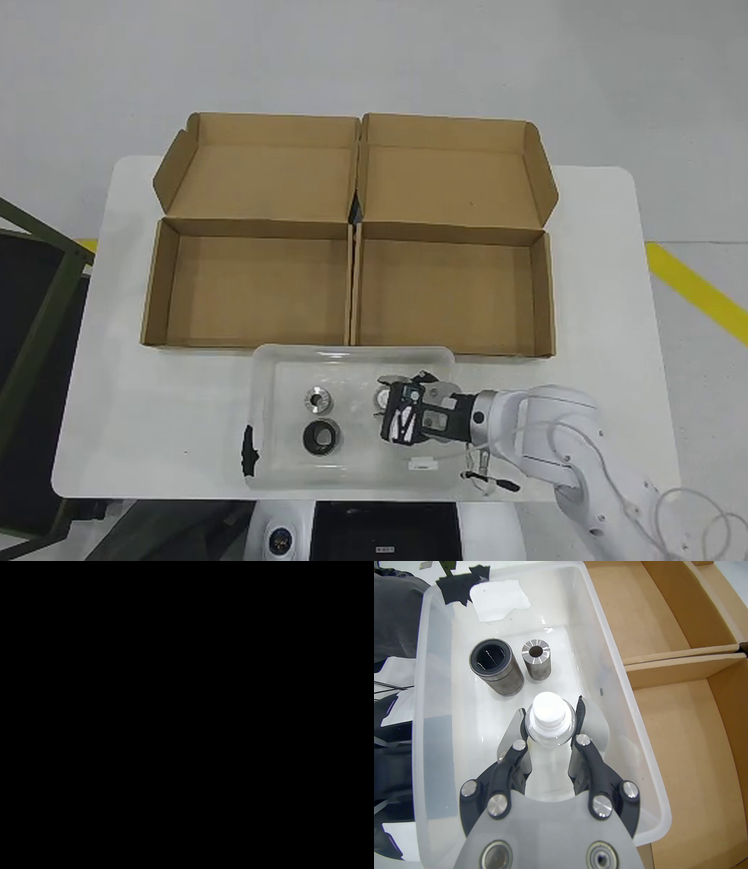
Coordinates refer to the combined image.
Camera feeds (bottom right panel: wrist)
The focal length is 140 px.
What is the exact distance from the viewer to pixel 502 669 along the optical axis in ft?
0.51

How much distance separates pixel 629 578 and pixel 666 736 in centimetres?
32.9

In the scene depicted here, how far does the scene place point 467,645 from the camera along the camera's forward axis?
0.24 meters

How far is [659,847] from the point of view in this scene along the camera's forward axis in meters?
0.17

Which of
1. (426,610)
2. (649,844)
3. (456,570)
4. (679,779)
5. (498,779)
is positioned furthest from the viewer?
(456,570)

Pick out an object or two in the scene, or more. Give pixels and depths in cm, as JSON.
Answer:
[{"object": "sleeve", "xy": [496, 667], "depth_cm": 15.7}, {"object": "smaller bush", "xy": [537, 660], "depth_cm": 18.0}]

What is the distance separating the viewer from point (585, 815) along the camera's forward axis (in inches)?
2.14

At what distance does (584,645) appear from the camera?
0.643ft

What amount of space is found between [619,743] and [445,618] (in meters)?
0.27

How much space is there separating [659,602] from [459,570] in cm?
44.6

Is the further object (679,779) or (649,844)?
(679,779)

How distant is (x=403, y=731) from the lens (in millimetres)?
459

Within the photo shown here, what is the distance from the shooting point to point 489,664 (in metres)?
0.19

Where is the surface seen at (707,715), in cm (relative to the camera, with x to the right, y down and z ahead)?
(24.7, 1.0, 21.0)

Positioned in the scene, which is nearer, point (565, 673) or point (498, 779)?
point (498, 779)

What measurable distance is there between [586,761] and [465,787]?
64mm

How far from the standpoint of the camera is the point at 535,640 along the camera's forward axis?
186mm

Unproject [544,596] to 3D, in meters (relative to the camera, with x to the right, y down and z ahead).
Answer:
(-0.019, -0.162, 0.192)
